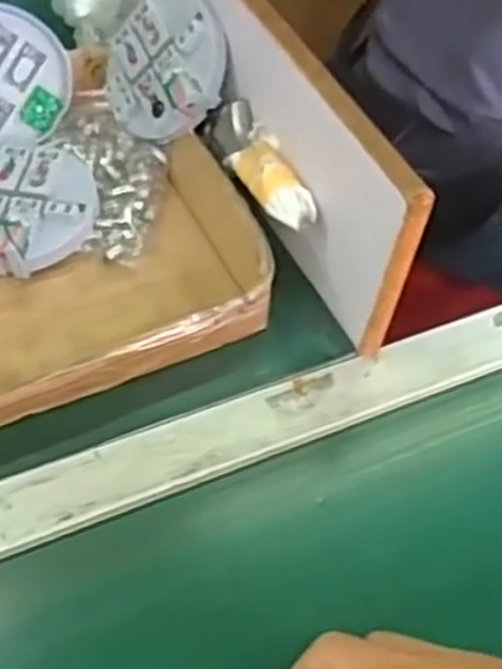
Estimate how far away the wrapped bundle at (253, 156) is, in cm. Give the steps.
Edge pixels: (217, 107), (305, 226)
Physical span ≈ 9.6 cm
Span in pixels = sqrt((305 - 217)^2 + (226 - 107)^2) = 148 px
Focal length ≈ 870 px
Distance = focal length * physical span / span in pixels = 870 * 9.6 / 148 = 56.4 cm
